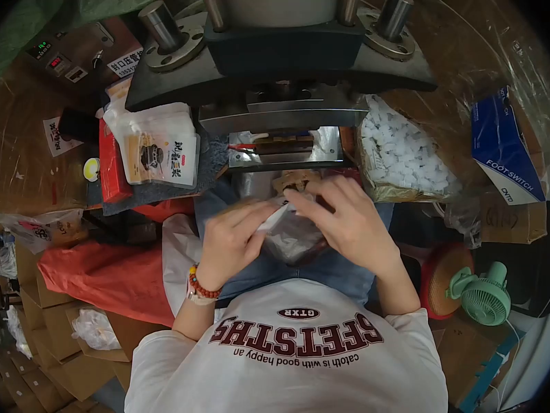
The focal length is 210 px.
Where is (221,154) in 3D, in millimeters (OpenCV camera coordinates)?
(-103, -102, 395)

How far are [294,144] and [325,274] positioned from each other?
1.101 feet

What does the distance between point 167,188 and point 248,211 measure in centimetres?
23.7

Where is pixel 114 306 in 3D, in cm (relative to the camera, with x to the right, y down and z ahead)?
(-45.3, 28.1, 42.1)

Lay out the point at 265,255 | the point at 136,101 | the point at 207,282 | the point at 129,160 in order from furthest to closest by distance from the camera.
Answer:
the point at 265,255
the point at 129,160
the point at 207,282
the point at 136,101

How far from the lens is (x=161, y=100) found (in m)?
0.133

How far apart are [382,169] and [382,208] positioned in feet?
0.704

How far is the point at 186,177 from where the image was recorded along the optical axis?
1.263 ft

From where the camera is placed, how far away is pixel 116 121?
0.329 m

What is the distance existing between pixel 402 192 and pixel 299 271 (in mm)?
329

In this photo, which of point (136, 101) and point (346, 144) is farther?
point (346, 144)

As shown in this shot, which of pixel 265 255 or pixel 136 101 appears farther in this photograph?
pixel 265 255

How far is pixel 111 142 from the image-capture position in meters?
0.358

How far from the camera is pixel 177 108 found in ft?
1.117

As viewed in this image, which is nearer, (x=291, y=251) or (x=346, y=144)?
(x=346, y=144)

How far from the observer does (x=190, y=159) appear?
1.236 ft

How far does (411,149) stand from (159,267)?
0.955 m

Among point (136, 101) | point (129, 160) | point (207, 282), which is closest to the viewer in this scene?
point (136, 101)

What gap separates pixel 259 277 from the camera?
1.711 ft

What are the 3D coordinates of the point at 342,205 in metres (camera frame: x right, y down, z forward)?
(0.069, -0.001, 0.209)

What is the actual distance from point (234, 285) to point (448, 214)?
57.2 centimetres

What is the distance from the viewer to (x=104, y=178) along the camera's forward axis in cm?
34.9

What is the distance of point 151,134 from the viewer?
354mm
